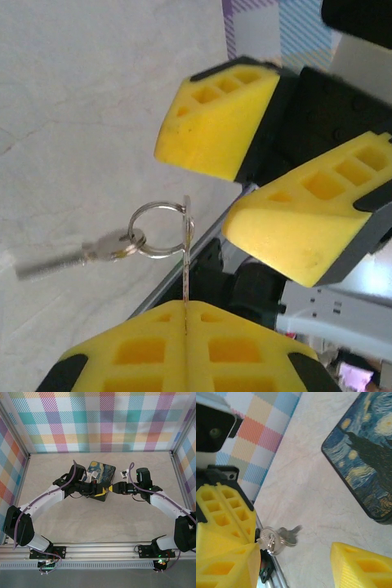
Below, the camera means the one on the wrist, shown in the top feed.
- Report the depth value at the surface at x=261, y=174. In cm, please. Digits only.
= 18.1
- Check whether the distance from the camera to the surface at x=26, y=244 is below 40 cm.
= Yes
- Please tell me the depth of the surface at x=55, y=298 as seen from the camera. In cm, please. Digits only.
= 29.5
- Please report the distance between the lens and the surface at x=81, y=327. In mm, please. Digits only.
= 326
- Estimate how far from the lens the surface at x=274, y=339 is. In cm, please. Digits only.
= 6.8
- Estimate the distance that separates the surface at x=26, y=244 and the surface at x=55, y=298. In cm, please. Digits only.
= 6.3
